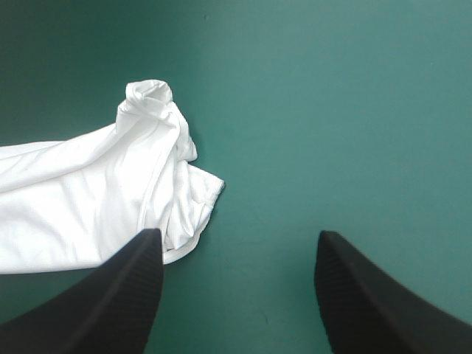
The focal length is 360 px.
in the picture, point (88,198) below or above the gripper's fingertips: above
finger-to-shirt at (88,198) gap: 30.3 centimeters
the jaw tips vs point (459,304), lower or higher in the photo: higher
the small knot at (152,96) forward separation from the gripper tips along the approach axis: 24.4 centimeters
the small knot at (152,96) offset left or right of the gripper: left by 8.1 centimeters
